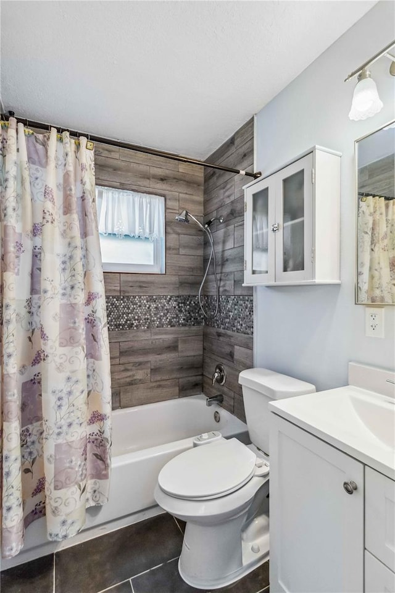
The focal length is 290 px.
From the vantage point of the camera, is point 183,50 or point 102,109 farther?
point 102,109

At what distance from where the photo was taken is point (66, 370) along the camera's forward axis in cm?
141

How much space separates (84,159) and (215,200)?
110cm

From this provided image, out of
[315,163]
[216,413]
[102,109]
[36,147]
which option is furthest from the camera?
[216,413]

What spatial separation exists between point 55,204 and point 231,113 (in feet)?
4.10

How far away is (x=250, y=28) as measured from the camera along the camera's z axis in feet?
4.11

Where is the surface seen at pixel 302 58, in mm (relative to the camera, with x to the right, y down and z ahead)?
(516, -1174, 1419)

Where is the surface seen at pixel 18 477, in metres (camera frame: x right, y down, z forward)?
(-0.82, 0.82, 1.31)

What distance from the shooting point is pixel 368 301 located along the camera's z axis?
3.86 ft

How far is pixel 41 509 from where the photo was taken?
4.87ft

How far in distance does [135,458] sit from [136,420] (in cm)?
66

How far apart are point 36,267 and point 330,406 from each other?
4.85ft

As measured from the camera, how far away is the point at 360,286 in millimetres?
1211

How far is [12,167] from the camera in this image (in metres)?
1.37

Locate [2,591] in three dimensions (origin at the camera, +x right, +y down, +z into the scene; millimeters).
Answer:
(-848, 1284, 1253)

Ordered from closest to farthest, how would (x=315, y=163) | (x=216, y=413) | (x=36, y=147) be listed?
(x=315, y=163) → (x=36, y=147) → (x=216, y=413)

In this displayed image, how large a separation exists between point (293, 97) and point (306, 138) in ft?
0.91

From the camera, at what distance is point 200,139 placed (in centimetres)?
218

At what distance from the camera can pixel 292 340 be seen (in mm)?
1594

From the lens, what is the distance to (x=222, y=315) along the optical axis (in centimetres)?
224

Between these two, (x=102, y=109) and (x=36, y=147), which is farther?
(x=102, y=109)

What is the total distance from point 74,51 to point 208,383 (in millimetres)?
2279
